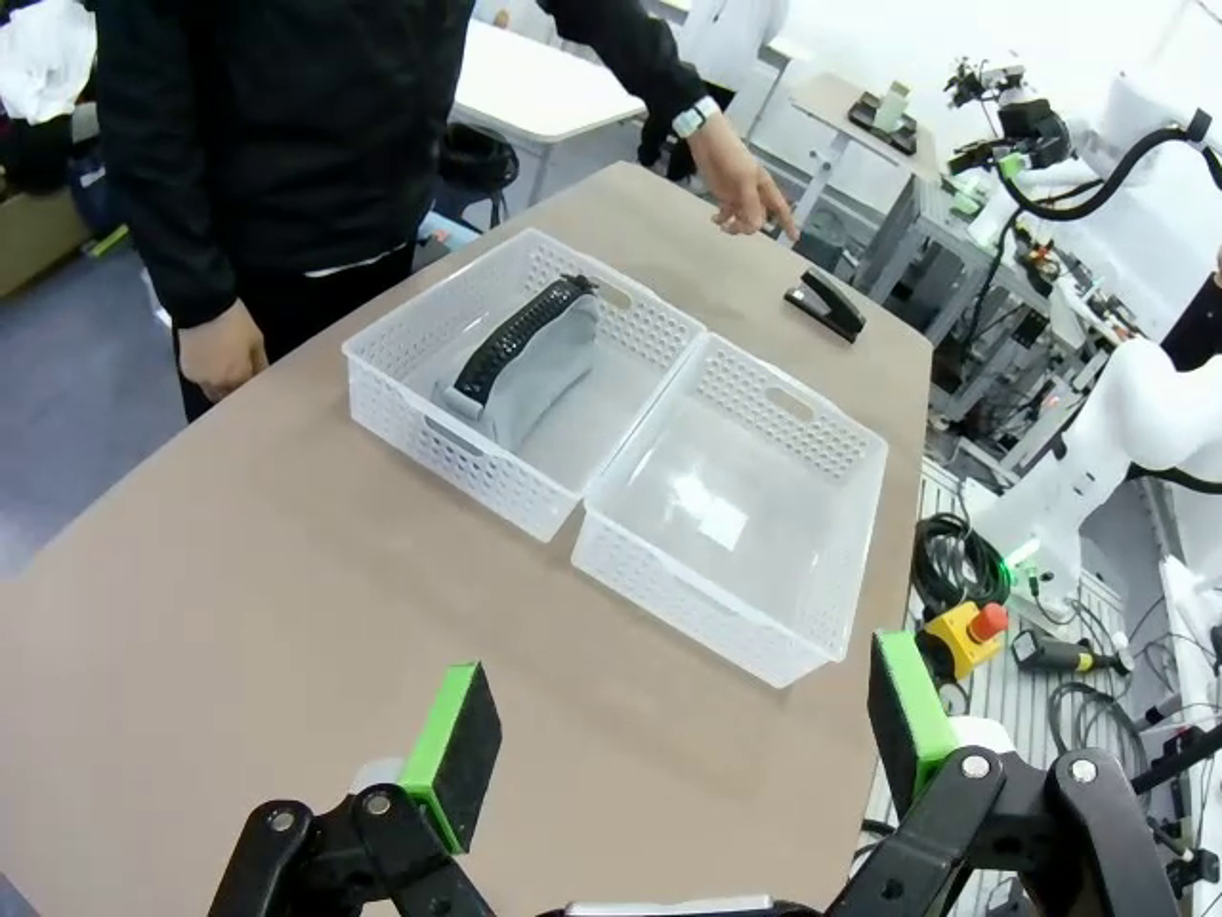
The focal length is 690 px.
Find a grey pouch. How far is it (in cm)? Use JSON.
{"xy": [510, 377], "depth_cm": 52.8}
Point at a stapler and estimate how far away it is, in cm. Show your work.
Pixel: (816, 297)
Endpoints: (800, 285), (858, 332)
Size in pixels = √((858 - 800)² + (332 - 285)²) = 75 px
Real size ≈ 10.7 cm
Distance = focal length × real size / size in pixels = 690 × 10.7 / 75 = 98.4 cm
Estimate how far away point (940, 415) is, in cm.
254.4
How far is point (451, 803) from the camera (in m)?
0.108
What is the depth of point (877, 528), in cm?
68.2
